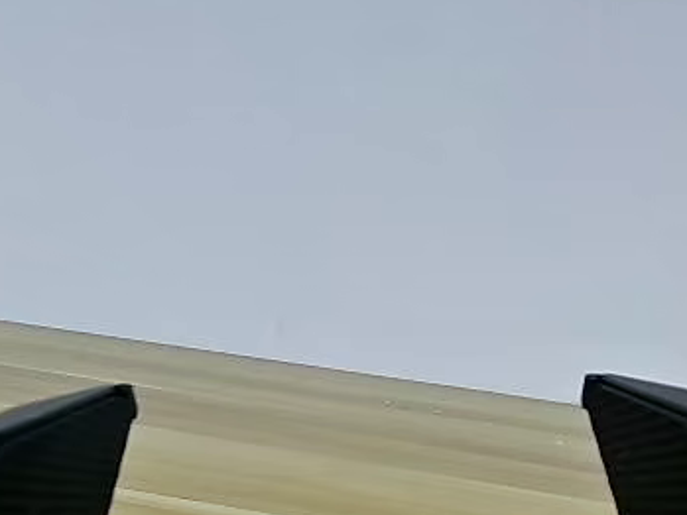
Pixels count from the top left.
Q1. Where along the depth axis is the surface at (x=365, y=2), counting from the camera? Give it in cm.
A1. Somewhere near 57.8 cm.

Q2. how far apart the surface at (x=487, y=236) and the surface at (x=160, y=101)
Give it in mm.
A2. roughly 350 mm

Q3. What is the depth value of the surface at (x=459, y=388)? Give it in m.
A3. Maybe 0.591 m.

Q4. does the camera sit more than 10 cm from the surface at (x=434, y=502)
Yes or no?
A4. yes

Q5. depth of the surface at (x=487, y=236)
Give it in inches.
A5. The camera is 22.7 in from the surface at (x=487, y=236).

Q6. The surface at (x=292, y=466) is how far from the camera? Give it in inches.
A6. It's 15.1 in away.

